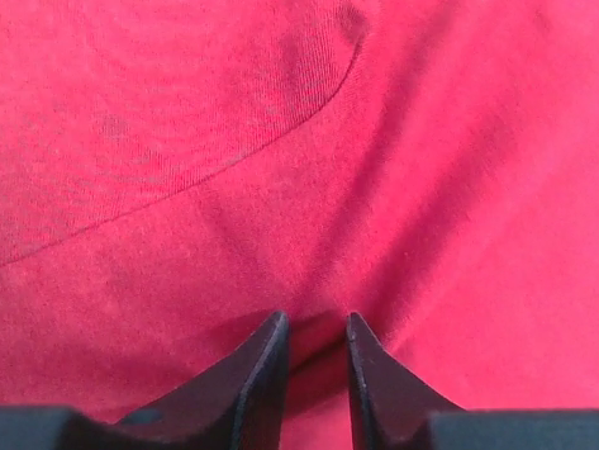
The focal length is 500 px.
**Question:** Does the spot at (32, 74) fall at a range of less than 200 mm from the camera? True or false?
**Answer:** True

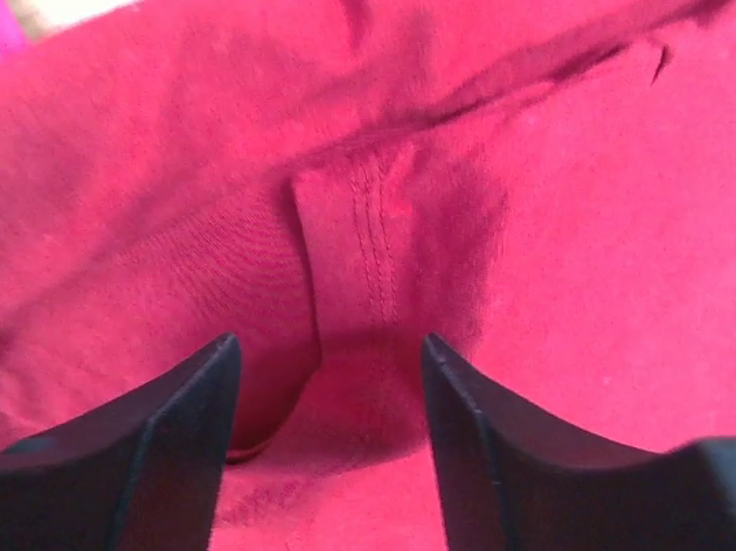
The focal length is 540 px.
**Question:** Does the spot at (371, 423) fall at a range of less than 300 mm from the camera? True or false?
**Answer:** True

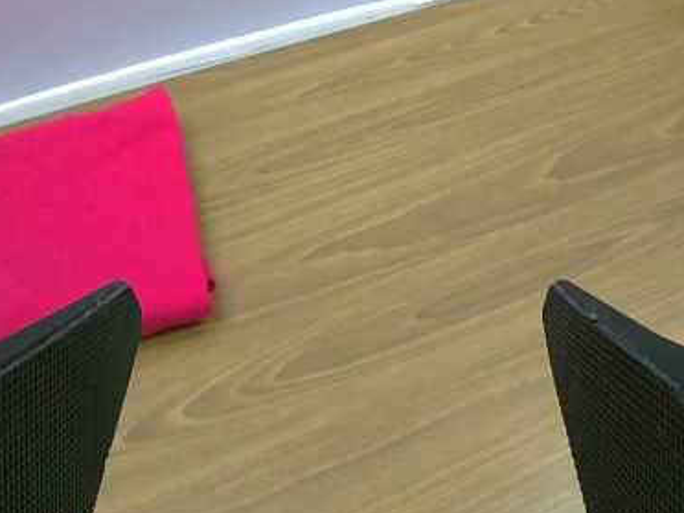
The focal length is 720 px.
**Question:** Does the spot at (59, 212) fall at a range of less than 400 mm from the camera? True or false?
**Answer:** False

